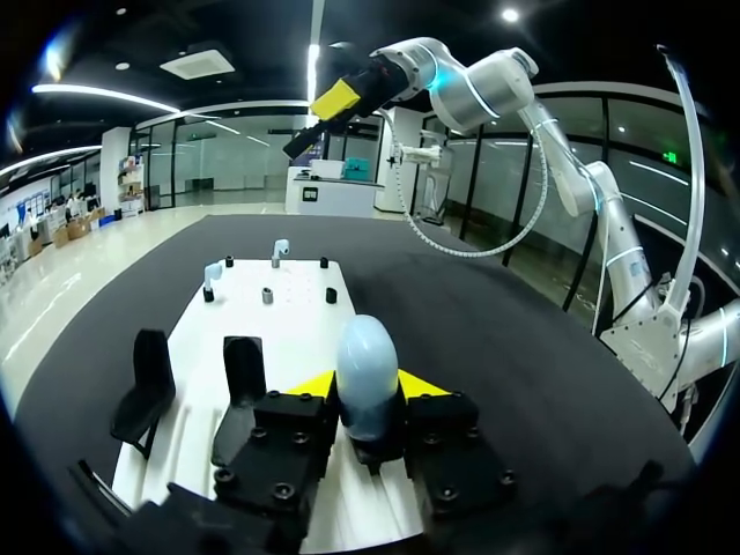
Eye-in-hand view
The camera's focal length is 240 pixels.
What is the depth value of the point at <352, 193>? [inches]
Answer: 83.5 in
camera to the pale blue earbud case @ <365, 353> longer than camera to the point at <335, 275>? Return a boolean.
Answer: False
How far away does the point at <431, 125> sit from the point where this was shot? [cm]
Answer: 355.5 cm
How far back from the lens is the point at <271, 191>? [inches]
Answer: 161.0 in
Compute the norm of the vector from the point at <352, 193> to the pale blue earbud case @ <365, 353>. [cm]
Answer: 220.7 cm
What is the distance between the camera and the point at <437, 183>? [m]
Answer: 2.598 m
